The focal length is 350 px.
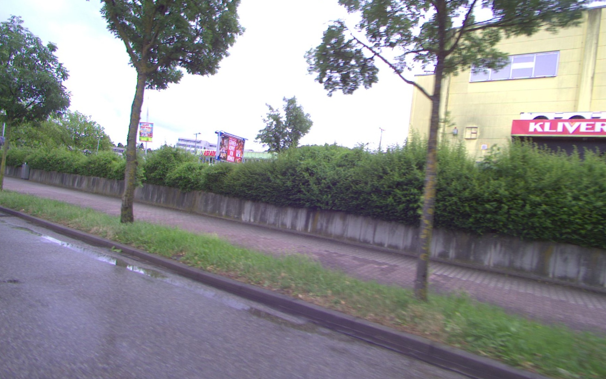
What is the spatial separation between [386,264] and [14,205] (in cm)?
1184

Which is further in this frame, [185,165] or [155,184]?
[155,184]

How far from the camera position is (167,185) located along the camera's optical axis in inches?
681

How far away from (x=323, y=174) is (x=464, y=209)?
4.70m

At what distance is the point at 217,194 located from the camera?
15478 mm

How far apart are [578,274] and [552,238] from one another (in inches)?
39.8

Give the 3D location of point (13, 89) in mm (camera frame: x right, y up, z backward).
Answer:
(-11289, 3739, -14018)

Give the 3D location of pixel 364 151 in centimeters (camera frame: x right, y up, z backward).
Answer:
(222, 132, -1236)

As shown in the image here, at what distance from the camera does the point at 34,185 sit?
22566 millimetres

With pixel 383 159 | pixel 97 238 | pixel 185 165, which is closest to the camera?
pixel 97 238

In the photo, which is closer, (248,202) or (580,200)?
(580,200)

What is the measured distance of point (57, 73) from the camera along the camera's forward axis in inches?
597

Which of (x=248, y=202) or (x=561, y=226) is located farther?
(x=248, y=202)

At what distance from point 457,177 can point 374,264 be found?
12.1 ft

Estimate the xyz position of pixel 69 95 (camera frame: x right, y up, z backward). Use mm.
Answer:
(-10021, 3840, -15324)

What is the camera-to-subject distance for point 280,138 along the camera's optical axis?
50.8 ft

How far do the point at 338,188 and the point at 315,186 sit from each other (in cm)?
85

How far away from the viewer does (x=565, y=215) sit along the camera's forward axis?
8118 millimetres

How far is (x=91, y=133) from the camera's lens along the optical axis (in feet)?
227

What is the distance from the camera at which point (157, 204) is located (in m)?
17.8

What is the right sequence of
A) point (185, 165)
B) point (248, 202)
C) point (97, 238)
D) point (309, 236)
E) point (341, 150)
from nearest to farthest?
point (97, 238)
point (309, 236)
point (341, 150)
point (248, 202)
point (185, 165)

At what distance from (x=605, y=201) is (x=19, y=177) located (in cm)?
3472

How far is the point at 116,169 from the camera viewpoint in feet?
64.5
